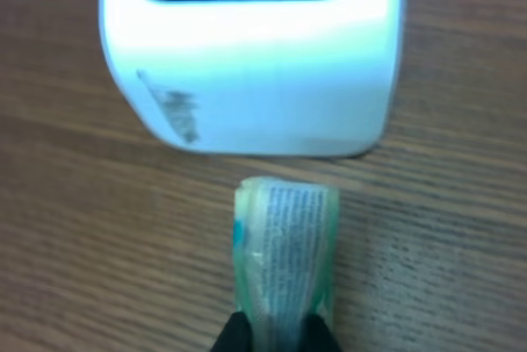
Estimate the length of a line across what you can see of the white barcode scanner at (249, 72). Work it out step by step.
True span ≈ 8.7 cm
Endpoints: (112, 72), (396, 72)
Span in pixels = 396 − 112 = 284 px
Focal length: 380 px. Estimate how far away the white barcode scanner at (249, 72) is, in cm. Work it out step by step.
Distance from the camera = focal length × true span ÷ span in pixels = 380 × 8.7 ÷ 284 = 11.6 cm
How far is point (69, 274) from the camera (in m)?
0.154
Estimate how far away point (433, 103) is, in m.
0.156
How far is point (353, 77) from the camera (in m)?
0.110
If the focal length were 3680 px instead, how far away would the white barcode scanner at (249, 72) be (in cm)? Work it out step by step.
Distance from the camera = focal length × true span ÷ span in pixels = 3680 × 8.7 ÷ 284 = 112.7 cm
